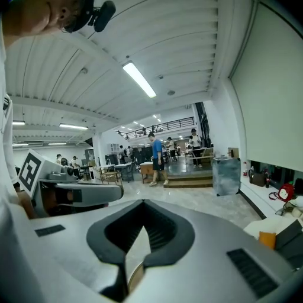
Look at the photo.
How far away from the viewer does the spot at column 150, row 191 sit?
94.7 inches.
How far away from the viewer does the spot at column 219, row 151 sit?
101.3 inches.
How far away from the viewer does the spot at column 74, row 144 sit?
179.0 inches.
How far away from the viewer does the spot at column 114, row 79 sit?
61.8 inches.
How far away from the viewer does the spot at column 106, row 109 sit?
106.2 inches.
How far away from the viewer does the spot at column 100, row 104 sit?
91.9 inches.
